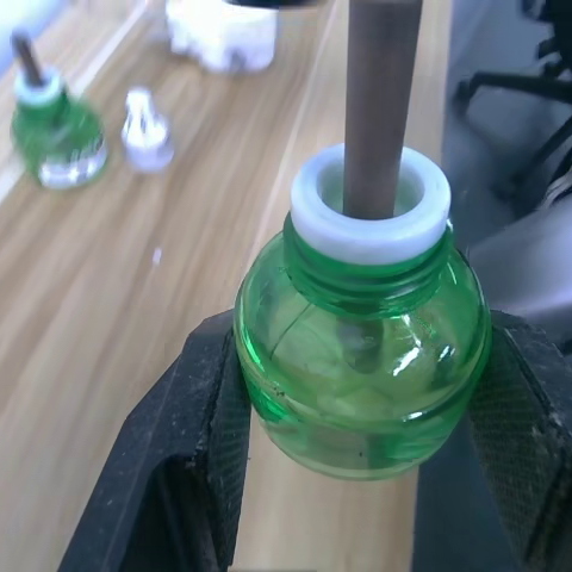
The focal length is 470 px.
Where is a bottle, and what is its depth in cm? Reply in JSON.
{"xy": [362, 327], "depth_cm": 6.7}
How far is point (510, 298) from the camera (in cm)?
35.5
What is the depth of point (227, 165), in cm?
29.0
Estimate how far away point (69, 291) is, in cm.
23.5
